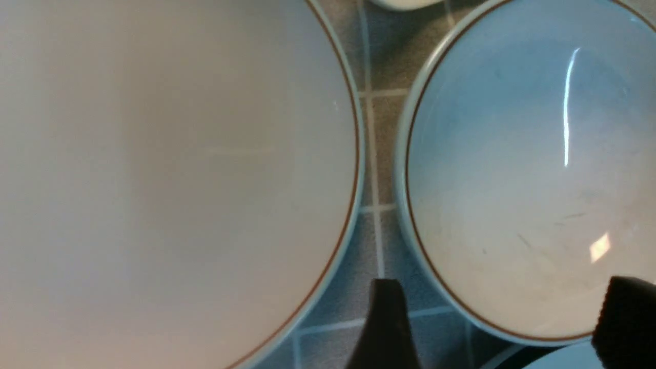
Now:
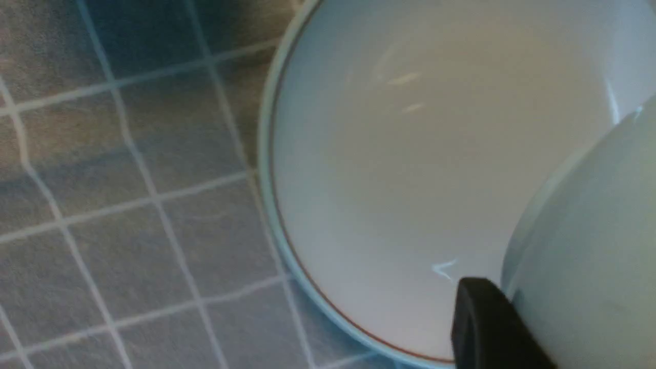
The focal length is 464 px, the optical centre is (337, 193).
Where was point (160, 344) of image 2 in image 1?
out of view
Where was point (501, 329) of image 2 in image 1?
on the gripper
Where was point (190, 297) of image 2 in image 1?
out of view
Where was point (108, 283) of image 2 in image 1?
out of view
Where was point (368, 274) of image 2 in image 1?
out of view
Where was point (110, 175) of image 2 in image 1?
out of view
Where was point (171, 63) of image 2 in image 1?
out of view
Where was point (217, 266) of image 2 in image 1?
out of view
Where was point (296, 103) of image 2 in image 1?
out of view
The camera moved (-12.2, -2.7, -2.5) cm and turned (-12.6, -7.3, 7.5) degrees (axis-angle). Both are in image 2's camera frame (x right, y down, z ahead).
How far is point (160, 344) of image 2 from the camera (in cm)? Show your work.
Same point in image 1: out of view, so can't triangulate
Estimated depth ≈ 20.5 cm
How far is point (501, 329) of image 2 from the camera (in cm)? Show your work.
Same point in image 1: it moves with the camera, so can't triangulate
Estimated depth ≈ 9.0 cm
